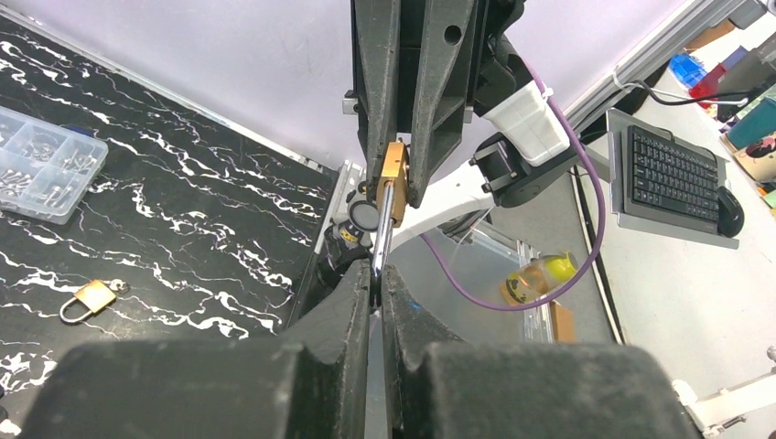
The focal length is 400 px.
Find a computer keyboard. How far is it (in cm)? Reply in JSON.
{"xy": [672, 182], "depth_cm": 67.6}
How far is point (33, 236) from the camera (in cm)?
51.4
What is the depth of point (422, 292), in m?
0.796
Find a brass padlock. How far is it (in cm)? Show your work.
Position in the image: (95, 294)
Edges: (83, 286), (100, 311)
Size in pixels = √((100 - 83)² + (311 - 286)²) = 30 px
Actual size ≈ 4.0 cm
Depth = focal length · actual size / size in pixels = 400 · 4.0 / 30 = 53.3 cm
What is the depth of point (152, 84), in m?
0.744
